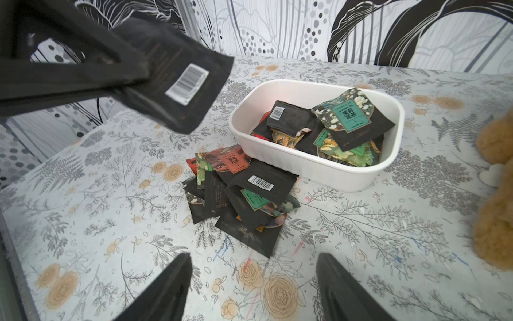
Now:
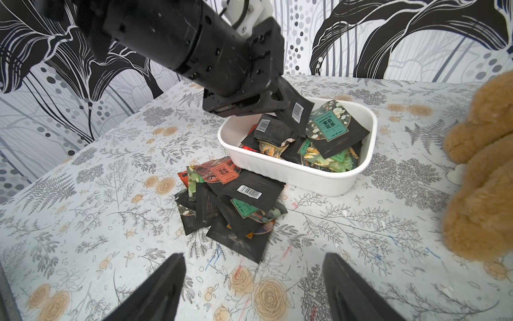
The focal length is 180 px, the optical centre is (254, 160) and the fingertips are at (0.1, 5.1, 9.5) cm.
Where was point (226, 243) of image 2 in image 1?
[235, 234]
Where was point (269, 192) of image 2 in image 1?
[281, 184]
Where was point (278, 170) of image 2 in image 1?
[291, 161]
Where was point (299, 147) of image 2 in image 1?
[315, 138]
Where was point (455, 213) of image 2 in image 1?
[491, 218]
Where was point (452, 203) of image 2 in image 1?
[487, 207]
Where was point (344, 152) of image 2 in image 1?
[364, 146]
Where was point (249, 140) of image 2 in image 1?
[262, 128]
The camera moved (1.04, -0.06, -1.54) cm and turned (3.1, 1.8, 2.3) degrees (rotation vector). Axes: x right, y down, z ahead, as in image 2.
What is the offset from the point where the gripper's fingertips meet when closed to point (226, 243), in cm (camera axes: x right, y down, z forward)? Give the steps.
Match in image 1: (235, 234)
Lens distortion: small
Corrected for the turn = (235, 234) rotated by (-3.1, -1.8, -2.3) degrees = (232, 247)
Parallax in x = 232 − 226 = 6 px, too small to triangulate
Estimated depth ≈ 24.0 cm
Right of the camera ≈ -3.7 cm
Down from the camera ≈ 10.2 cm
From the fingertips = (right, down, depth) − fingertips = (-3.7, 10.2, 24.0) − (0.1, 5.1, 9.5) = (-3.8, 5.1, 14.5) cm
Between the fingers? no
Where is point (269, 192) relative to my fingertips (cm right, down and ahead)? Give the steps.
Match in image 1: (281, 184)
Lens distortion: small
Corrected for the turn = (281, 184) rotated by (-3.1, -1.8, -2.3) degrees = (277, 193)
Parallax in x = 277 − 269 = 8 px, too small to triangulate
Estimated depth ≈ 28.1 cm
Right of the camera ≈ 2.4 cm
Down from the camera ≈ 4.6 cm
From the fingertips = (right, down, depth) − fingertips = (2.4, 4.6, 28.1) − (0.1, 5.1, 9.5) = (2.3, -0.5, 18.6) cm
Between the fingers? no
